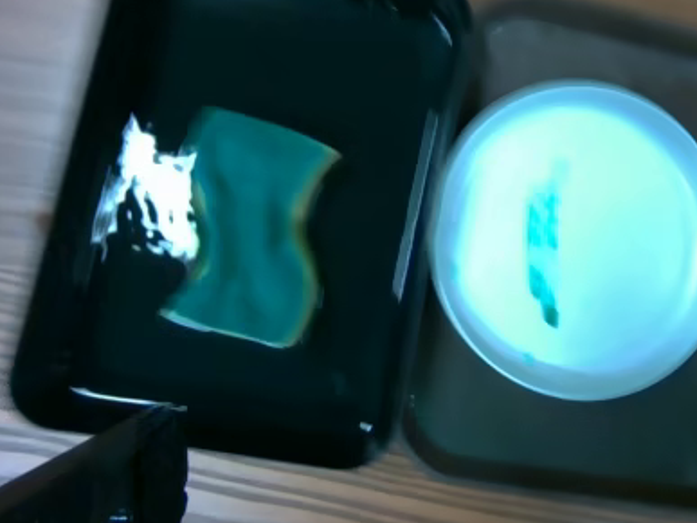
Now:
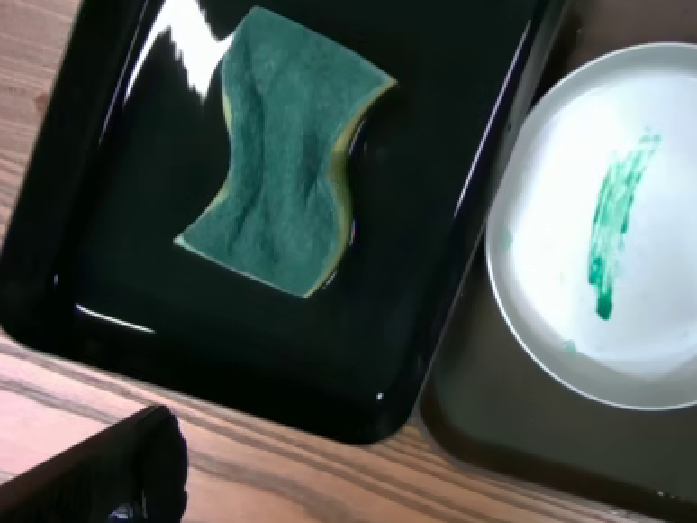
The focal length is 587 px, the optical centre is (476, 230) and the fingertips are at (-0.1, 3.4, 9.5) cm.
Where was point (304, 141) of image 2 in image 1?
[267, 213]
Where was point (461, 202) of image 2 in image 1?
[411, 244]
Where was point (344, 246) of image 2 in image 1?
[315, 296]
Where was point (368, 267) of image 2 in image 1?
[337, 312]
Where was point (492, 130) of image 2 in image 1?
[426, 179]
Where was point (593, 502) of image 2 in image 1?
[577, 496]
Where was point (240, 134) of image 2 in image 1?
[214, 216]
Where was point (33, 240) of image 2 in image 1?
[46, 331]
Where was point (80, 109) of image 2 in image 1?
[74, 216]
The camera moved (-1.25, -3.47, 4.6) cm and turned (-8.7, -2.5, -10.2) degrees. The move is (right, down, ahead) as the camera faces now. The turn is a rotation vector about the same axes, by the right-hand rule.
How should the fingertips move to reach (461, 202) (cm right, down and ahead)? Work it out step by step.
In image 1: (411, 244)
Lens distortion: small
Without the rotation = (411, 244) rotated by (8.7, 2.5, 10.2) degrees = (443, 145)
Disparity in y = 145 - 202 = -57 px
Pixels from centre = 145 - 230 = -85 px
Depth = (focal length * move down - pixels from centre * move ahead) / disparity = (587 * (-3.47) - (-85) * 4.6) / (-57) = (-2036.89 - (-391)) / (-57) = -1645.89 / (-57) = 28.9 cm
Right of the camera = (x - centre x) * depth / focal length = (461 - 476) * 28.9 / 587 = -0.7 cm
Down from the camera = (y - centre y) * depth / focal length = (202 - 230) * 28.9 / 587 = -1.4 cm
Offset = (right, down, depth) - fingertips = (-0.7, -1.4, 28.9) - (-0.1, 3.4, 9.5) = (-0.6, -4.8, 19.4) cm
If I closed now, would that point be between the fingertips? no
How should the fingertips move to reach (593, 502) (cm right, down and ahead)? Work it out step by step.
In image 1: (577, 496)
Lens distortion: small
Without the rotation = (577, 496) rotated by (8.7, 2.5, 10.2) degrees = (558, 411)
Disparity in y = 411 - 502 = -91 px
Pixels from centre = 411 - 230 = 181 px
Depth = (focal length * move down - pixels from centre * move ahead) / disparity = (587 * (-3.47) - 181 * 4.6) / (-91) = (-2036.89 - 832.6) / (-91) = -2869.49 / (-91) = 31.5 cm
Right of the camera = (x - centre x) * depth / focal length = (593 - 476) * 31.5 / 587 = 6.3 cm
Down from the camera = (y - centre y) * depth / focal length = (502 - 230) * 31.5 / 587 = 14.6 cm
Offset = (right, down, depth) - fingertips = (6.3, 14.6, 31.5) - (-0.1, 3.4, 9.5) = (6.4, 11.2, 22.0) cm
If I closed now, would that point be between the fingertips? no
